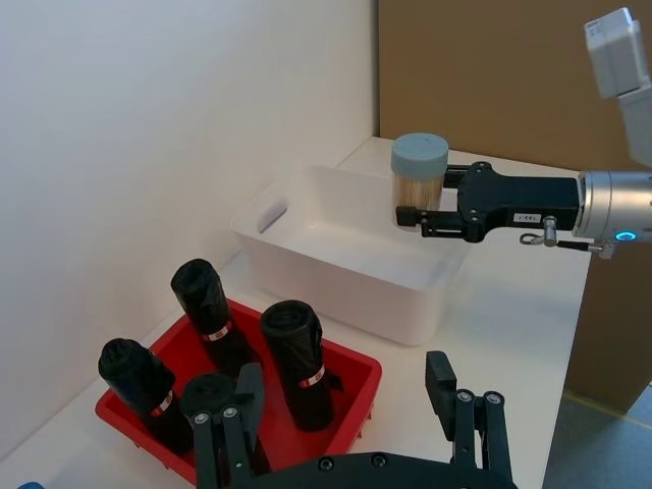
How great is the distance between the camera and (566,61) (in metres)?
0.689

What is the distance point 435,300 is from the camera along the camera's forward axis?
16.84 inches

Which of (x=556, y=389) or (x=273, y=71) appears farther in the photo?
(x=273, y=71)

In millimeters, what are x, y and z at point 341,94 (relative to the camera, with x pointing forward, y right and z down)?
(815, 28, -294)

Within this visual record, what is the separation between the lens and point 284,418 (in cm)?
43.9

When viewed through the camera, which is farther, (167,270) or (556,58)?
(556,58)

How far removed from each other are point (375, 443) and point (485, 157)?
0.653 metres

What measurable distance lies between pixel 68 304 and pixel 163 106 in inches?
9.96

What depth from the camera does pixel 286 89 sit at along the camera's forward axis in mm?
668

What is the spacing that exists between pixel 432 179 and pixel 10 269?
41.1 cm

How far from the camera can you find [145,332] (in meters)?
0.551

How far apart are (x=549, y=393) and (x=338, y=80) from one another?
64.1 centimetres

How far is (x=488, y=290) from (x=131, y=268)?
475 mm

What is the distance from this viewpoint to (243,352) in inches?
18.17

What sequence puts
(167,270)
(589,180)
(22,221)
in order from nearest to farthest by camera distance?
1. (589,180)
2. (22,221)
3. (167,270)

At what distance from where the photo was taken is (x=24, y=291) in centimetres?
40.3

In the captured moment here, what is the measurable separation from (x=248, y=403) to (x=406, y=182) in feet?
0.840

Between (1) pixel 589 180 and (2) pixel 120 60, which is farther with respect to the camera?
(2) pixel 120 60

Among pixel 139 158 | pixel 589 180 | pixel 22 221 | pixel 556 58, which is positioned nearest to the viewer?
pixel 589 180

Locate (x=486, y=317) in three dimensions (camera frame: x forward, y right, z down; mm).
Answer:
(523, 207, 103)

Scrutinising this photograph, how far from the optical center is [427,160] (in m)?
0.346

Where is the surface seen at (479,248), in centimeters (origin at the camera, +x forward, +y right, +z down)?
(63.0, 23.8, 1.5)

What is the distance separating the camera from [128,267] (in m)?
0.500
